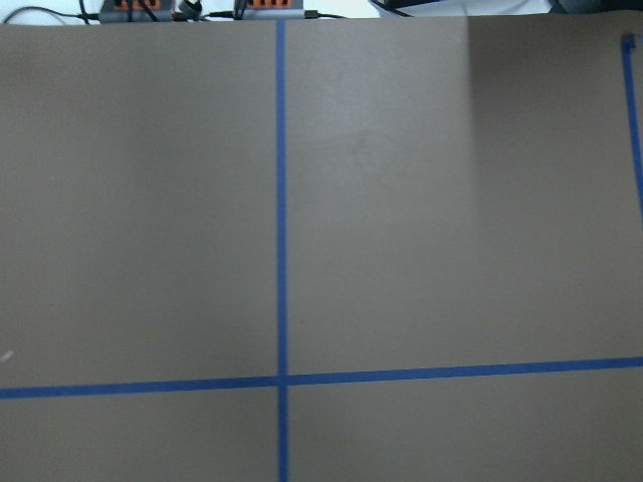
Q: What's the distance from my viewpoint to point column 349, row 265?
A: 48.9 centimeters
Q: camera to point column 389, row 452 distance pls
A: 46.0 centimeters
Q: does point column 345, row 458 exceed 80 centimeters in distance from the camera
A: nope
